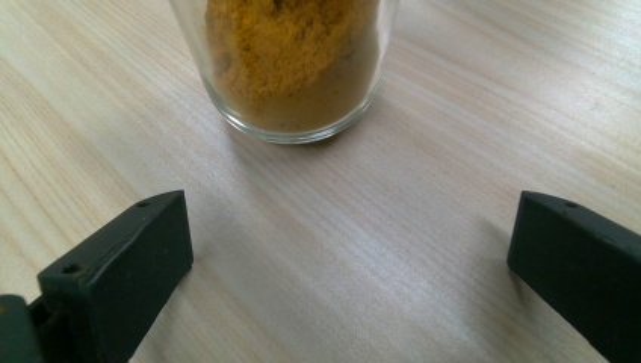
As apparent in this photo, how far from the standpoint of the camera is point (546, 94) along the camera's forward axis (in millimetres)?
138

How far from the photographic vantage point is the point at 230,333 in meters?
0.099

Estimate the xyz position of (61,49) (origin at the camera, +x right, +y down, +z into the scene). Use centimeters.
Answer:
(-12.0, -6.1, 15.1)

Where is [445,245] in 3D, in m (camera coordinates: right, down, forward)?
(0.042, 0.022, 0.111)

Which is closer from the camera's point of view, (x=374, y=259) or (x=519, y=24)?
(x=374, y=259)

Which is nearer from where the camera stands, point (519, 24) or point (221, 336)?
point (221, 336)

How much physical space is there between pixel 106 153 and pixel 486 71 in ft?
0.529

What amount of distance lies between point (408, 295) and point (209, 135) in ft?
0.308

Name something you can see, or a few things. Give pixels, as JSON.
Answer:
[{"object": "orange jar", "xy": [294, 64]}]

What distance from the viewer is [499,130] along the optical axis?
0.131m

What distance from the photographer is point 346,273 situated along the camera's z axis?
4.21 inches

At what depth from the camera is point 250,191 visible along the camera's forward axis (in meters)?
0.120

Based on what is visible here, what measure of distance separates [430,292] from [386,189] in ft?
0.124

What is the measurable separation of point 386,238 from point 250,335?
53 mm

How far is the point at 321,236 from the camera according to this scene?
112 millimetres

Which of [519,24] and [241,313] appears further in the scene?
[519,24]

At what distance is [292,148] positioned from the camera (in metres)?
0.128

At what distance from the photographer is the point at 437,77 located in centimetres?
14.4
